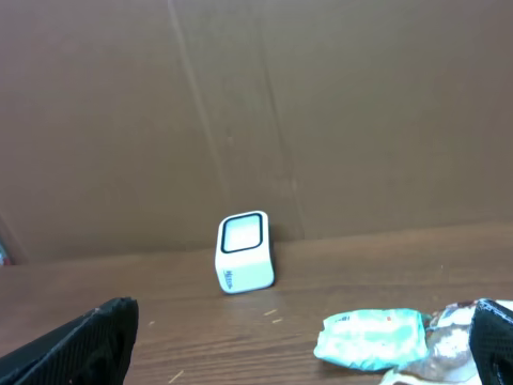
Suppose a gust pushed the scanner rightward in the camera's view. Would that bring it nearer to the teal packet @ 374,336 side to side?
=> yes
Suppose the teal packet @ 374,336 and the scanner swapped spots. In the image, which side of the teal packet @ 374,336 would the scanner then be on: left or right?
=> right
